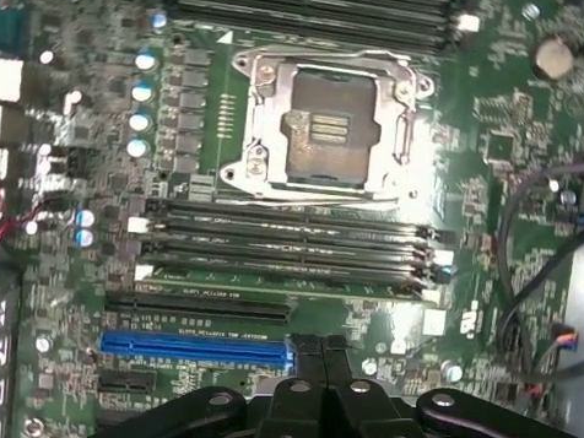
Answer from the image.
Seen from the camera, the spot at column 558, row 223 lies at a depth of 26 cm.
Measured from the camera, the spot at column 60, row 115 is 23 cm away.
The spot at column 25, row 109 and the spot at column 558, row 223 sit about 28 cm from each other.
